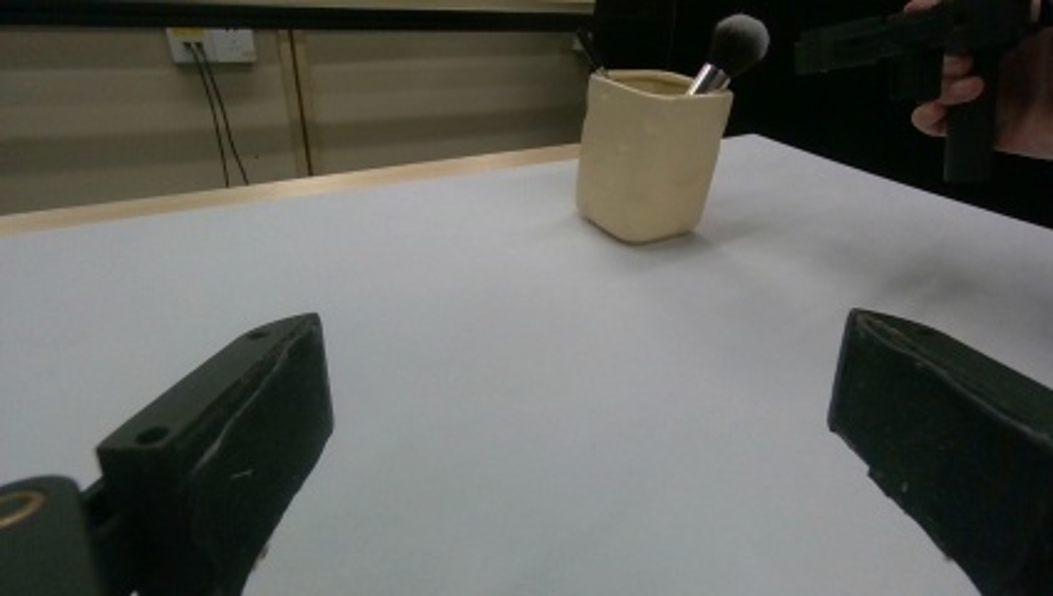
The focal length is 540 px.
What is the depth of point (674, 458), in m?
0.23
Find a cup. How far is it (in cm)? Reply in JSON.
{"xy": [651, 132], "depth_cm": 34.9}
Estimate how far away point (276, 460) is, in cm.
7.4
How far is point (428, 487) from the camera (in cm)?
20.8
